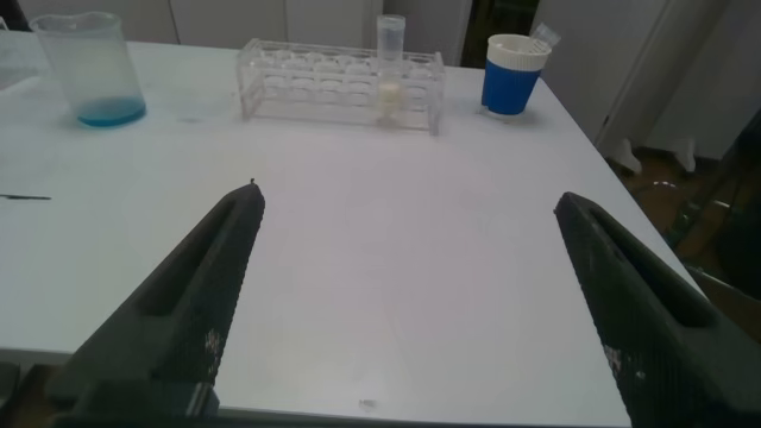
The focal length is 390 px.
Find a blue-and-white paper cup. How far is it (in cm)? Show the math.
Position in the image: (519, 52)
Opposite edges: (511, 114), (520, 35)
Size in pixels = sqrt((520 - 511)^2 + (114 - 35)^2) = 80 px
Physical size: about 10.1 cm
Depth = focal length * physical size / size in pixels = 390 * 10.1 / 80 = 49.2 cm
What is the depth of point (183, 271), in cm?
8.4
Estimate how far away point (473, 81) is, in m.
0.610
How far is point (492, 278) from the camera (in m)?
0.303
